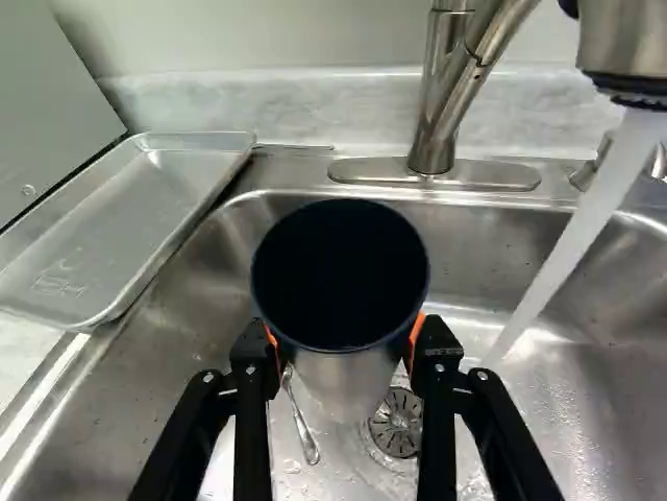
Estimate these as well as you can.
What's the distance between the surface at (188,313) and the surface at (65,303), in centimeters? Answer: 10.7 centimeters.
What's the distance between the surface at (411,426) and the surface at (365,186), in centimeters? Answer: 32.9 centimeters.
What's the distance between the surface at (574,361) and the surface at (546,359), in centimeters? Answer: 3.4 centimeters.
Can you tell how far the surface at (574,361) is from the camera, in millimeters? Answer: 343 millimeters.
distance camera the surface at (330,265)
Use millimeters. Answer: 156 millimeters.
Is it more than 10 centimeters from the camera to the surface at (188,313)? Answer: Yes.
